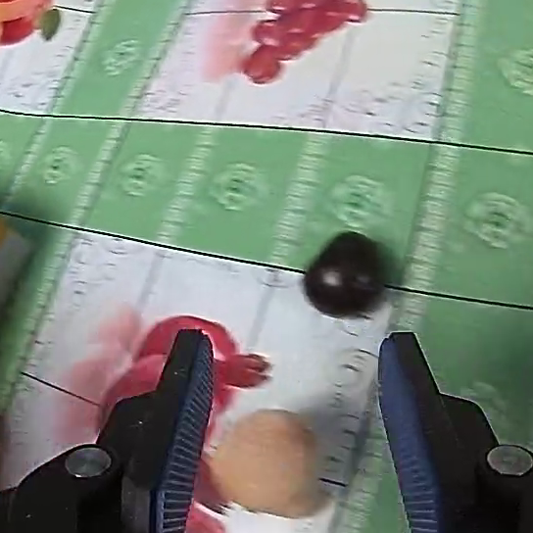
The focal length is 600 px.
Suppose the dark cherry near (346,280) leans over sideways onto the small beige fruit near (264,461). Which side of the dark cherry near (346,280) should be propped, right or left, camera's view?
left
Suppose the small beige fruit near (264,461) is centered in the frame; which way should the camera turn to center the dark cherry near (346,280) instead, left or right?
right
